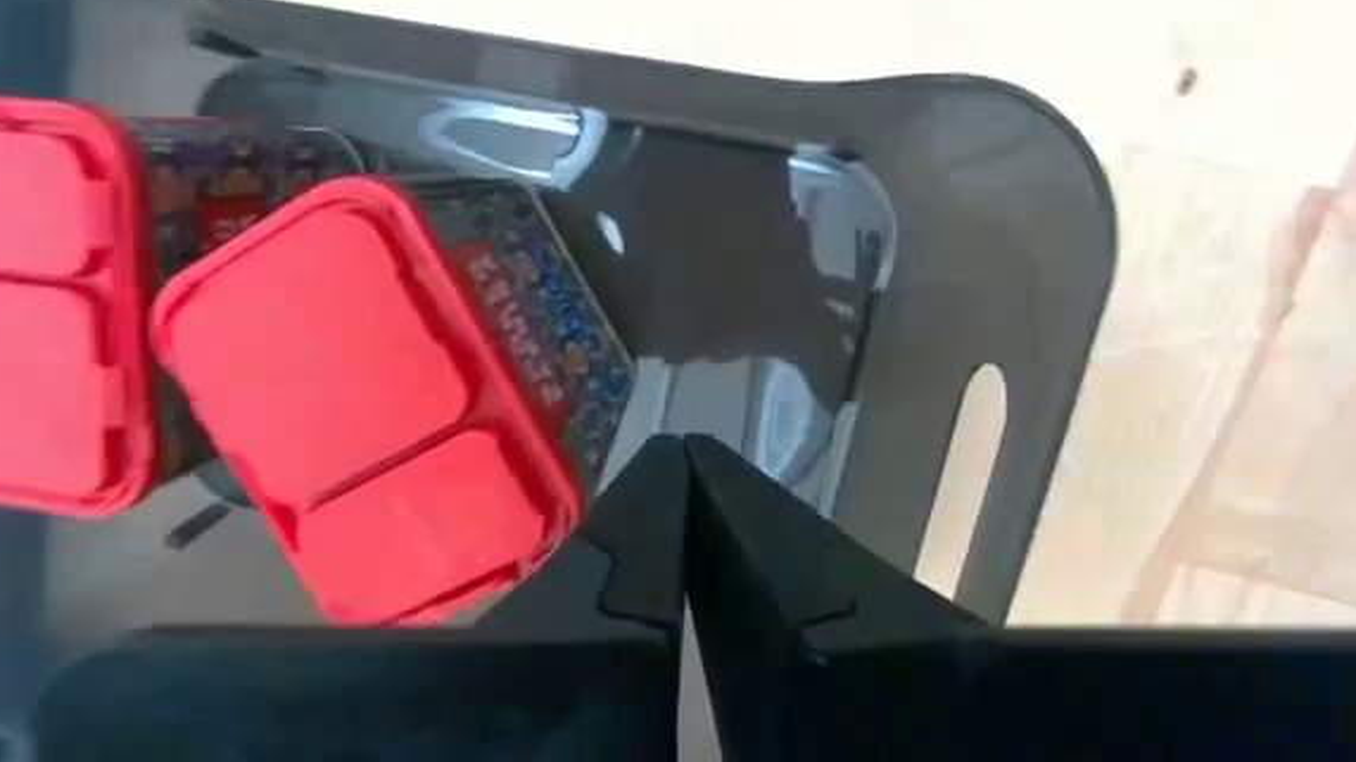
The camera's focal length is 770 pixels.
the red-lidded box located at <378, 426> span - 6 cm
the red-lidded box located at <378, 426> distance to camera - 11 cm
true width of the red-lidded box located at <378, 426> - 4 cm
